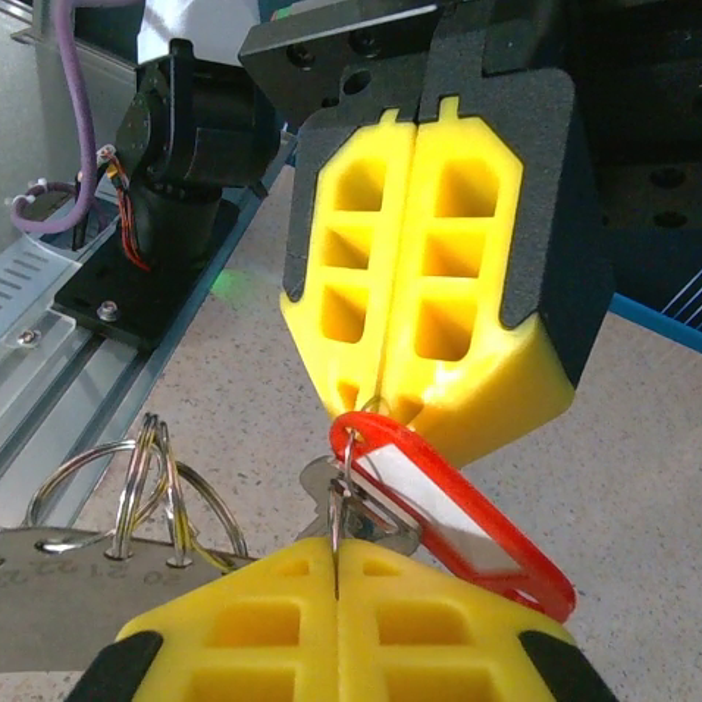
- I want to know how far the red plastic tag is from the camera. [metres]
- Somewhere near 0.090 m.
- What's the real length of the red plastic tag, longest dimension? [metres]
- Approximately 0.046 m.
